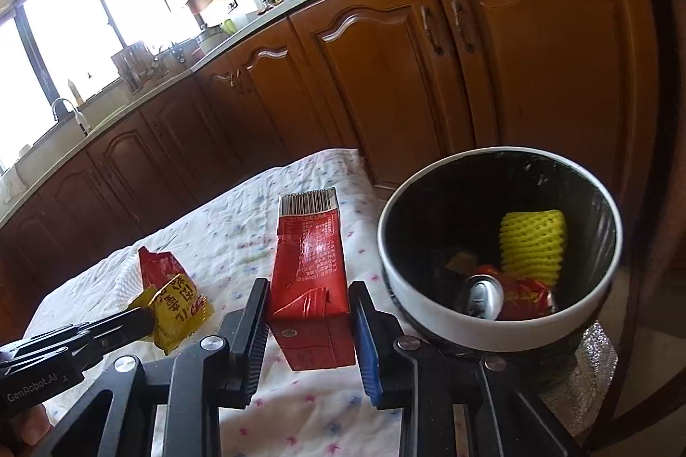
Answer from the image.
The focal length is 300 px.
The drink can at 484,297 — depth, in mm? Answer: about 173 millimetres
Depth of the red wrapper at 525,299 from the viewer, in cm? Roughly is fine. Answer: about 18 centimetres
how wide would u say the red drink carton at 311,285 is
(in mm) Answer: about 30 millimetres
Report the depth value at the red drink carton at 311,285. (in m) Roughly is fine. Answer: about 0.11 metres
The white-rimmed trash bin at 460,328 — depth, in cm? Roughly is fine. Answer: about 13 centimetres
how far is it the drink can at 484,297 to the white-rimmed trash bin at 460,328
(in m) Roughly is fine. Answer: about 0.06 metres
